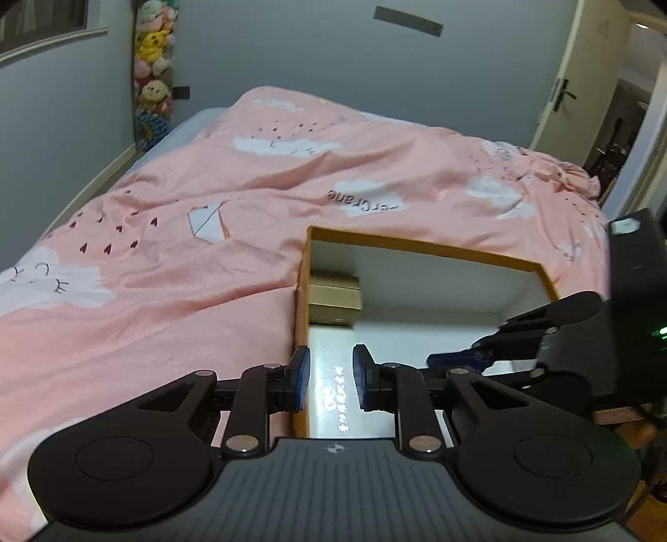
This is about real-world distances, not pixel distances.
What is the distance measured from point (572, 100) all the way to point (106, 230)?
245.7cm

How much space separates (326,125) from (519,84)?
1666 millimetres

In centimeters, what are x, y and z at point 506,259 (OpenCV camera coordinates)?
(20.3, -2.3, 32.9)

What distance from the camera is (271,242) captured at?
1.179 ft

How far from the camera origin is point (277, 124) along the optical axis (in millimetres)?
761

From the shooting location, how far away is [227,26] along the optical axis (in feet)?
4.260

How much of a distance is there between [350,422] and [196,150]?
0.512m

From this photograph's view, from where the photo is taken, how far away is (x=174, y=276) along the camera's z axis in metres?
0.306

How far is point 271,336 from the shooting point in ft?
0.926

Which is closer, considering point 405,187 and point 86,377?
point 86,377

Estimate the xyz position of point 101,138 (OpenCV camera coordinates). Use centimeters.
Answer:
(-132.1, -79.5, 125.8)

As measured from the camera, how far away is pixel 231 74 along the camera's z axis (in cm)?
153.8

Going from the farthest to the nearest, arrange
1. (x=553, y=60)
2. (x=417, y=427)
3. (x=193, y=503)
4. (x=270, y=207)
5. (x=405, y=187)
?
(x=553, y=60) → (x=405, y=187) → (x=270, y=207) → (x=417, y=427) → (x=193, y=503)

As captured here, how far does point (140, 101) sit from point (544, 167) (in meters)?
2.156

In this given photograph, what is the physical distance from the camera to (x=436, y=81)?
1587 millimetres

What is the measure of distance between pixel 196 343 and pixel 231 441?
191mm

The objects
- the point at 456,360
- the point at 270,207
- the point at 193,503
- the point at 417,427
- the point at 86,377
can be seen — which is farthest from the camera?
the point at 270,207

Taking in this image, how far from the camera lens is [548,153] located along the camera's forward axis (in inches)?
65.79

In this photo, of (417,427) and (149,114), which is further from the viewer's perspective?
(149,114)

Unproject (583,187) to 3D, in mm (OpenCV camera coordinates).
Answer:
(1083, -397, 989)

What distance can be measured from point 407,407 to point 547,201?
1038 mm

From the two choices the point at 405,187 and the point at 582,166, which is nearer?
the point at 405,187

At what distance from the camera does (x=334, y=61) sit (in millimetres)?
1527
